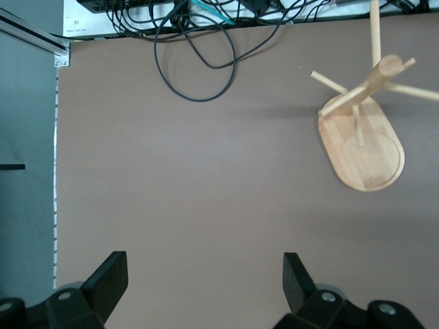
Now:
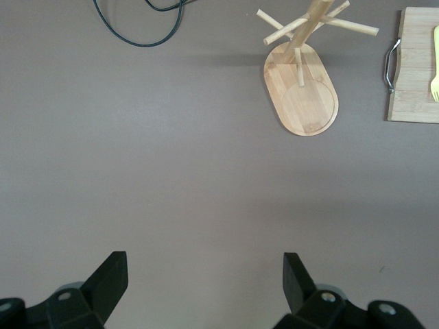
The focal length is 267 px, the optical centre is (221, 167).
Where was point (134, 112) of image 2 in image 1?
[189, 162]
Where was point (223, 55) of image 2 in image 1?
[275, 108]
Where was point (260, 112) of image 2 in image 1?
[315, 165]
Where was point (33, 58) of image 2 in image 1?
[105, 115]
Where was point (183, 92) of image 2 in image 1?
[235, 144]
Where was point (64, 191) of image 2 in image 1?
[123, 234]
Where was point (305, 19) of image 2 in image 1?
[364, 87]
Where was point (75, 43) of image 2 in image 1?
[139, 100]
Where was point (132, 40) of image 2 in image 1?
[188, 96]
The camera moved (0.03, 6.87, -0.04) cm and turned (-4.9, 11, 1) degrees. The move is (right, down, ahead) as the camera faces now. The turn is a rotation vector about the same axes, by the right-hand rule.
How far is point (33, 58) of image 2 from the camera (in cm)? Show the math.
Same point in image 1: (105, 115)
Lens distortion: small
Without the rotation = (105, 115) rotated by (4.9, -11, -1) degrees = (33, 86)
Disparity in y = 86 - 58 = 28 px
Pixels from centre = 86 - 167 = -81 px
Depth = (focal length × move down - pixels from centre × move ahead) / disparity = (267 × 6.87 - (-81) × (-0.04)) / 28 = (1834.29 - 3.24) / 28 = 1831.05 / 28 = 65.4 cm
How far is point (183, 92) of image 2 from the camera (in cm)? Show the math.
Same point in image 1: (235, 144)
Lens distortion: small
Without the rotation = (235, 144) rotated by (4.9, -11, -1) degrees = (183, 121)
Disparity in y = 121 - 92 = 29 px
Pixels from centre = 121 - 167 = -46 px
Depth = (focal length × move down - pixels from centre × move ahead) / disparity = (267 × 6.87 - (-46) × (-0.04)) / 29 = (1834.29 - 1.84) / 29 = 1832.45 / 29 = 63.2 cm
